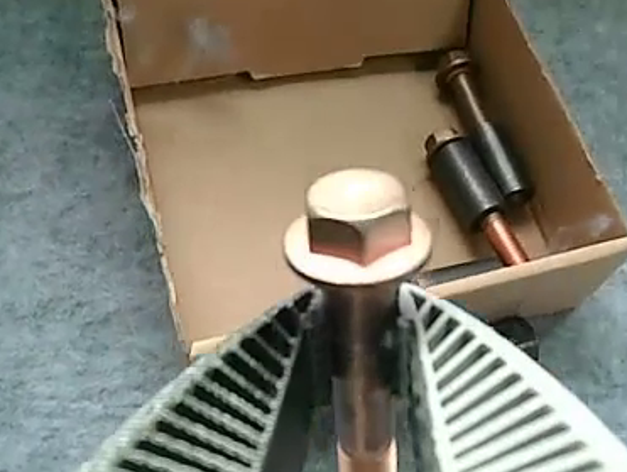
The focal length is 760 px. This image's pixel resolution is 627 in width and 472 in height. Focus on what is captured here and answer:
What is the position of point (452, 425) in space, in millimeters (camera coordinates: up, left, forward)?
(-24, -17, 96)

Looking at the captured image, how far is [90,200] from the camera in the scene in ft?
0.968

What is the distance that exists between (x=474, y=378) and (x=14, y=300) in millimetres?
210

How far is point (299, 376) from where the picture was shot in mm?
116

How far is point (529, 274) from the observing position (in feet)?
0.789

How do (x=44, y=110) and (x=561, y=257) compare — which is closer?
(x=561, y=257)

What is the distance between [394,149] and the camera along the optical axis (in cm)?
31.8

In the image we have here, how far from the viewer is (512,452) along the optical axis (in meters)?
0.091

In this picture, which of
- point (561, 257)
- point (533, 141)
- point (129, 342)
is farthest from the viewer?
point (533, 141)

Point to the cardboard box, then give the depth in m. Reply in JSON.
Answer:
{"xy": [293, 7], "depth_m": 0.304}

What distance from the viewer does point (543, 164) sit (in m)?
0.296

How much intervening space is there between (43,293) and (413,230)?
191 mm

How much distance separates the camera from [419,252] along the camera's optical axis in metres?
0.117

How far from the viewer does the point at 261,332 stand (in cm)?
11.9

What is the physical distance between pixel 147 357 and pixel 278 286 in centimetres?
5.1

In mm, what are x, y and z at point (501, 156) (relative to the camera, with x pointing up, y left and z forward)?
(32, -76, 303)

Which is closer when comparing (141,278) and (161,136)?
(141,278)

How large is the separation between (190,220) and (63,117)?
0.069m

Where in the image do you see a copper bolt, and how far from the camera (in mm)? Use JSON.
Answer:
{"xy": [355, 239], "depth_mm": 113}
